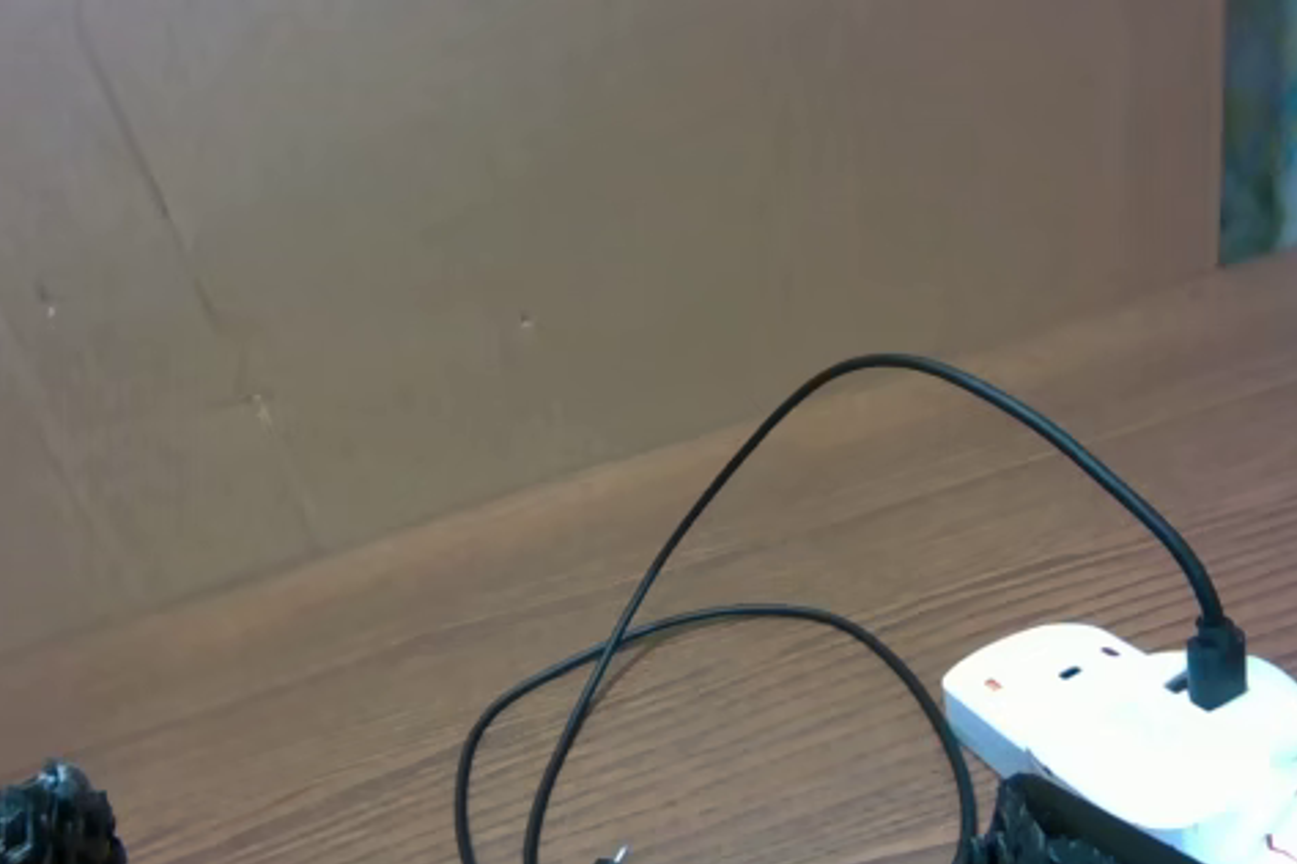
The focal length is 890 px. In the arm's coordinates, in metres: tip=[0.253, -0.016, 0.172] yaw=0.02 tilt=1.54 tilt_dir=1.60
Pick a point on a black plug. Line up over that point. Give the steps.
Black plug: pixel (1216, 645)
Where the gripper would land: below the image
Error right in the image: about 0.144 m
Error up in the image: about 0.121 m
Image right, in the arm's axes = (cos(yaw), sin(yaw)) = (cos(0.02), sin(0.02)) = (1.000, 0.020)
Image up, in the arm's axes = (-sin(yaw), cos(yaw)) = (-0.020, 1.000)
Move = error right * image right + error up * image up = 0.144 * (1.000, 0.020) + 0.121 * (-0.020, 1.000) = (0.142, 0.124) m
New position = tip + move = (0.253, -0.016) + (0.142, 0.124) = (0.395, 0.108) m
Distance to move = sqrt(0.142^2 + 0.124^2) = 0.189 m
Lined up before moving (within 0.02 m)? 0.189 >= 0.02, so no
